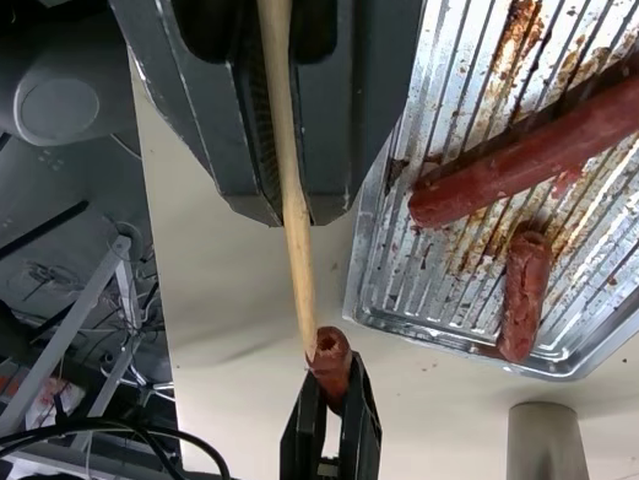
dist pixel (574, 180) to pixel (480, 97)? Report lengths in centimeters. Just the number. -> 5.4
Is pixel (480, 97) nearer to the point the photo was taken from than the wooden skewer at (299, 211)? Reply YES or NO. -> NO
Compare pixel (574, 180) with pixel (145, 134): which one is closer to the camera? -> pixel (574, 180)
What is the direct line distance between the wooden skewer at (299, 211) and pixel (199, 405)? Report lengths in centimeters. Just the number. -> 45.1
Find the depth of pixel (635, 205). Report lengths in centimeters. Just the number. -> 18.6
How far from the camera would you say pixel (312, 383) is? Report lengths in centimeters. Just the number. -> 19.8
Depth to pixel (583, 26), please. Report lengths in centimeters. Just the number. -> 14.0
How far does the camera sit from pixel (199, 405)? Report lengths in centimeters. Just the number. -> 49.3
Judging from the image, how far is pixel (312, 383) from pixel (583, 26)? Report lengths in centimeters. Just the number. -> 15.8
